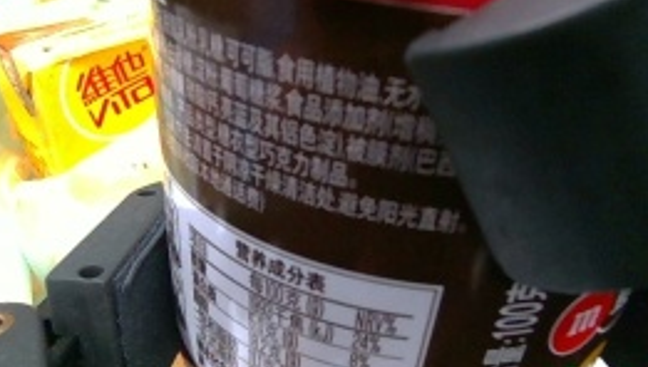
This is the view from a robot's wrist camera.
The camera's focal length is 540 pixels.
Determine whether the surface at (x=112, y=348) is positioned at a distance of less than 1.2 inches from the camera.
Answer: No.
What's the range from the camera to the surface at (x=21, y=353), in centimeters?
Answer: 6.3
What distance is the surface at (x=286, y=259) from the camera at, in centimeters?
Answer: 5.4
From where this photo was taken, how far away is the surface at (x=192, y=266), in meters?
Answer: 0.066
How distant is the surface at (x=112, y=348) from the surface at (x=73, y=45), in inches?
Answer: 4.0
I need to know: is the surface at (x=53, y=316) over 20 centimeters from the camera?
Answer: No.
